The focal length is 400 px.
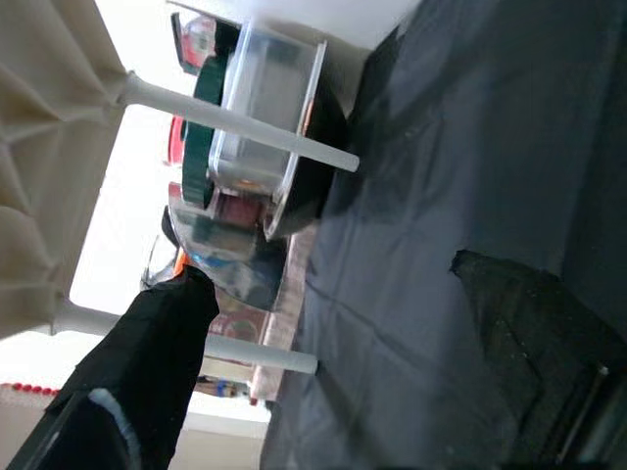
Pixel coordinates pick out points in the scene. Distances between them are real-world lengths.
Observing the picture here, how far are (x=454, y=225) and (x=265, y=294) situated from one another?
0.80 metres

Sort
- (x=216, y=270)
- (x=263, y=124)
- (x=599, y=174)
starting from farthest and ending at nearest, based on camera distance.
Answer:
(x=216, y=270) → (x=263, y=124) → (x=599, y=174)

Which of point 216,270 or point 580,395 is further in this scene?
point 216,270

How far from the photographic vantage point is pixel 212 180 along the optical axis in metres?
0.77

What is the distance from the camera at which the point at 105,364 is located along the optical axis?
2.51 inches

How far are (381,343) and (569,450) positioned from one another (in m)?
0.34

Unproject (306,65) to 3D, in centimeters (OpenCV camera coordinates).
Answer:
(-1.7, -28.4, 66.7)

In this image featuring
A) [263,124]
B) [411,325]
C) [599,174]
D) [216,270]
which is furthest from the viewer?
[216,270]

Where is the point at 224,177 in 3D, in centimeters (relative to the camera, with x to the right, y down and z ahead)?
(-16.5, -10.2, 72.2)

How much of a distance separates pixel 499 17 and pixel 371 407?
1.201 feet

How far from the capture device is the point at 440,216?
0.35 metres

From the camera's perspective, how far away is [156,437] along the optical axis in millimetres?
69

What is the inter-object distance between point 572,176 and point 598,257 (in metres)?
0.05

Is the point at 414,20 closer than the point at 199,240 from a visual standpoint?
Yes

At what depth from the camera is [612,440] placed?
60 mm

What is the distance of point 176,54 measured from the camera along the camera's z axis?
86.9 centimetres

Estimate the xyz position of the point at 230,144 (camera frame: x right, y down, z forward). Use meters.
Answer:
(-0.141, -0.148, 0.658)

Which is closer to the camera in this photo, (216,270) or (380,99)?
(380,99)

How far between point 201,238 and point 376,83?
0.61m

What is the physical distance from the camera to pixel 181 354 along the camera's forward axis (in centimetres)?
8.0

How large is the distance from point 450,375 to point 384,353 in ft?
0.35

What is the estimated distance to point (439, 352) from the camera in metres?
0.29

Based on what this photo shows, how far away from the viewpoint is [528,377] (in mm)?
73
